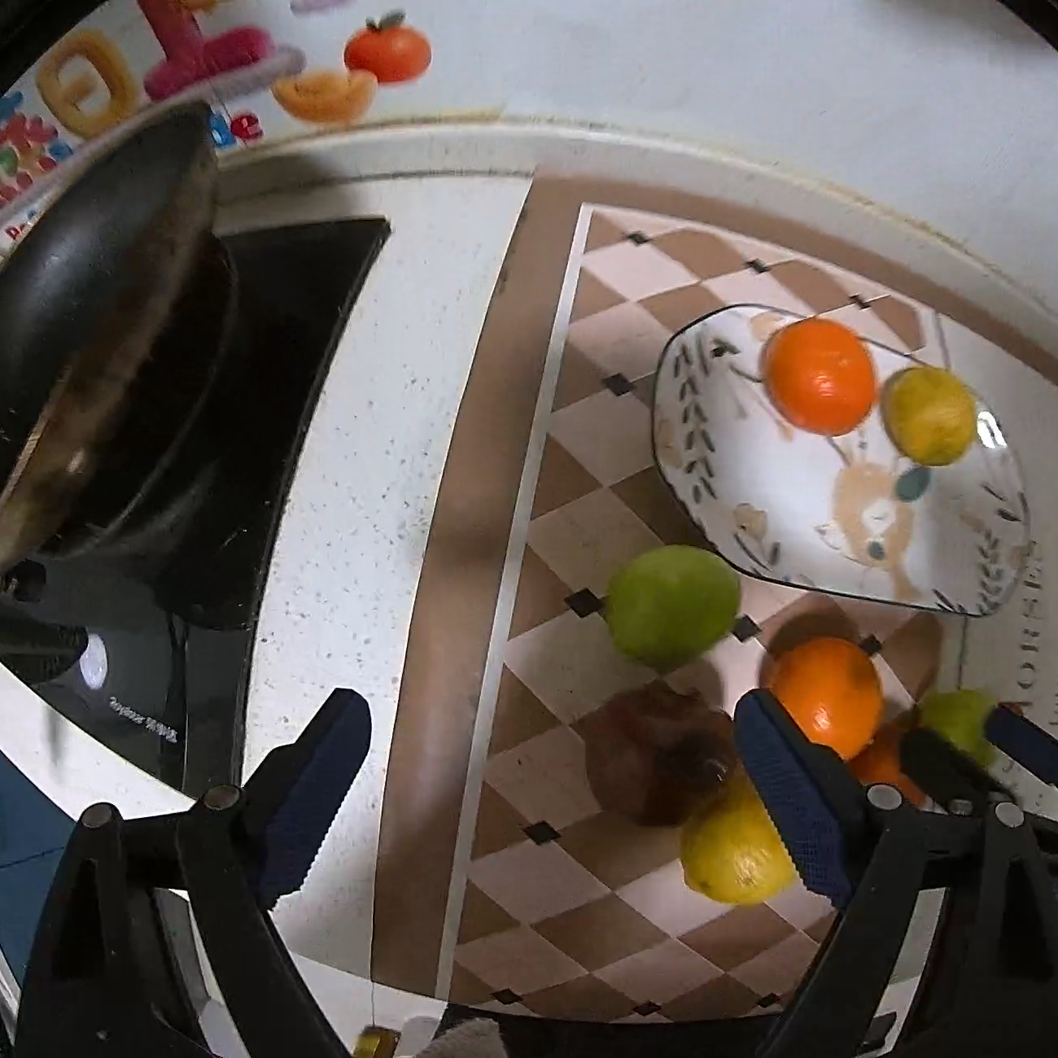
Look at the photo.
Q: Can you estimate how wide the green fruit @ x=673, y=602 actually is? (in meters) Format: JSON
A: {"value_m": 0.060}
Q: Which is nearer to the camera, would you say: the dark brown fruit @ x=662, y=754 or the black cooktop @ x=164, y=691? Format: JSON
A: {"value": "dark brown fruit"}
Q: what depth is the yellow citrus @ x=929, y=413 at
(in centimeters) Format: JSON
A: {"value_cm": 20.2}
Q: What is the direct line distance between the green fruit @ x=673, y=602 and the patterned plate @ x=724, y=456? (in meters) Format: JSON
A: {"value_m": 0.095}
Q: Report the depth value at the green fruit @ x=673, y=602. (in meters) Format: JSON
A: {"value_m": 0.193}
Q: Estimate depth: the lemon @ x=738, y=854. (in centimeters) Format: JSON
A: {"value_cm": 16.9}
